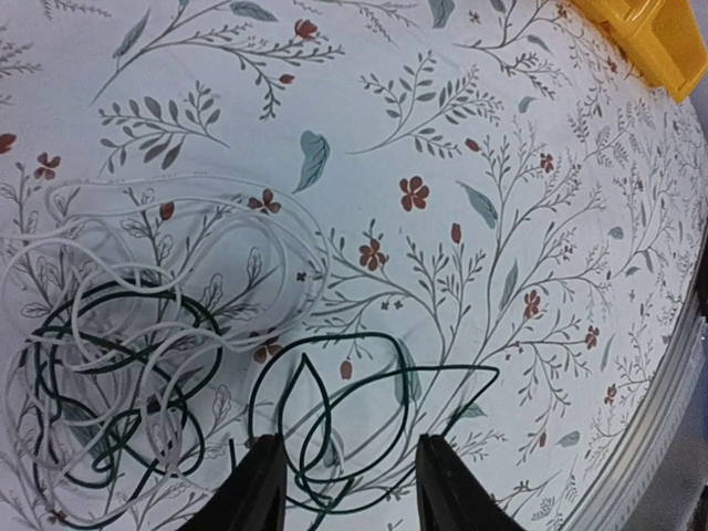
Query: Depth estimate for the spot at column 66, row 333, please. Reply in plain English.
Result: Looks like 11.1 centimeters.
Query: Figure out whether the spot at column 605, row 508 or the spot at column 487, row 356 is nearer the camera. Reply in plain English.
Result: The spot at column 487, row 356 is closer.
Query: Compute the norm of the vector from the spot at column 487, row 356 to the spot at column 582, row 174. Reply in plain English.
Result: Straight line: 14.7 centimeters.
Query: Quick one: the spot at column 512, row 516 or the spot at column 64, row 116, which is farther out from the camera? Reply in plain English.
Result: The spot at column 512, row 516 is more distant.
